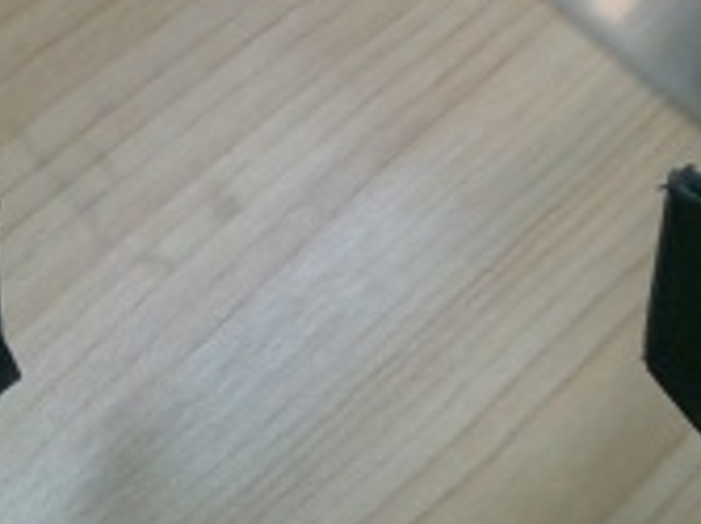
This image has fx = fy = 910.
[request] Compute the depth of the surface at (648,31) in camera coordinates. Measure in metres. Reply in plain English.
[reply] Relative to the camera, the surface at (648,31) sits at a depth of 0.176 m.
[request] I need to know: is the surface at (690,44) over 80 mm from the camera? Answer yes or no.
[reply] yes
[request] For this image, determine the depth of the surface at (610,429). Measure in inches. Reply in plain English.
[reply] The surface at (610,429) lies at roughly 6.3 in from the camera.
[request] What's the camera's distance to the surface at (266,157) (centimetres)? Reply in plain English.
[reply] The distance between the lens and the surface at (266,157) is 17.0 cm.
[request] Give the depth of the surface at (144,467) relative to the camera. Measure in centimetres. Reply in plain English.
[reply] Relative to the camera, the surface at (144,467) sits at a depth of 15.0 cm.
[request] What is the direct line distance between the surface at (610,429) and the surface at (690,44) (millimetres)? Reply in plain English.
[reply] The distance of the surface at (610,429) from the surface at (690,44) is about 70 mm.
